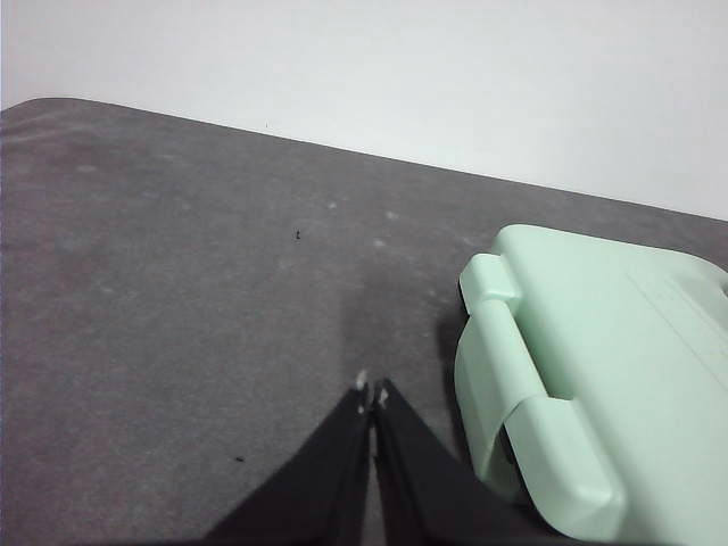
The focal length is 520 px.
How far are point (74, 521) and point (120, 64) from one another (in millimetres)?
586

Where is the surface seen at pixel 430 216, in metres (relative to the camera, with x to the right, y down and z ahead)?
(0.063, -0.062, 0.561)

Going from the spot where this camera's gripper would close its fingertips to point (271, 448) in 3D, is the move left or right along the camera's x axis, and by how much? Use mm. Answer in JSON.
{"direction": "left", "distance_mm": 52}

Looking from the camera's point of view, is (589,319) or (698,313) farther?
(698,313)

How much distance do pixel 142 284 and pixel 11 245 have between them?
10.0 centimetres

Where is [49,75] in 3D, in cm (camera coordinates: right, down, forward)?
(-39.9, -24.5, 64.0)

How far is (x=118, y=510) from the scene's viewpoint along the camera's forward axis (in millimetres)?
221

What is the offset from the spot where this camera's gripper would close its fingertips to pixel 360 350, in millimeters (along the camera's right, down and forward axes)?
(-9, 22, 219)

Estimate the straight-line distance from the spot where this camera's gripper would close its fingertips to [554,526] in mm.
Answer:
105

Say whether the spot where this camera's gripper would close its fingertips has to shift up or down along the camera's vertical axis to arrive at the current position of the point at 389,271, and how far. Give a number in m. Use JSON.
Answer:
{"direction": "up", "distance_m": 0.032}

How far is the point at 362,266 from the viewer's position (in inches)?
17.22

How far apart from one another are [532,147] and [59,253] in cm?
58.1

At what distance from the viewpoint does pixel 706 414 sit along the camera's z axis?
21.0 cm

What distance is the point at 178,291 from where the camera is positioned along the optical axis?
1.168 feet

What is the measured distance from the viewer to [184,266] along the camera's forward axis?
0.384m

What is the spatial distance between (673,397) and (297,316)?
9.03 inches

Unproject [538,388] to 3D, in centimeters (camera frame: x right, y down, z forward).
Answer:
(7.2, 5.0, 22.5)

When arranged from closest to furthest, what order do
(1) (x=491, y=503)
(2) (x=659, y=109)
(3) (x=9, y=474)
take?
(1) (x=491, y=503)
(3) (x=9, y=474)
(2) (x=659, y=109)

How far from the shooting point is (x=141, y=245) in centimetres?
39.6

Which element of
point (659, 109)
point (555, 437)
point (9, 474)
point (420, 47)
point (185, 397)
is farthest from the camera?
point (659, 109)

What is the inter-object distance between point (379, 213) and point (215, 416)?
1.028 feet

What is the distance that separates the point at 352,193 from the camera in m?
0.570

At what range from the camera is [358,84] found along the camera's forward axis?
2.163ft

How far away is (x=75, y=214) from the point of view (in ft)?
1.362

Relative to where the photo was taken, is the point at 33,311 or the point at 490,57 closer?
the point at 33,311

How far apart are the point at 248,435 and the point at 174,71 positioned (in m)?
0.535

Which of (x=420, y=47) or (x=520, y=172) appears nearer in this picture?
(x=420, y=47)
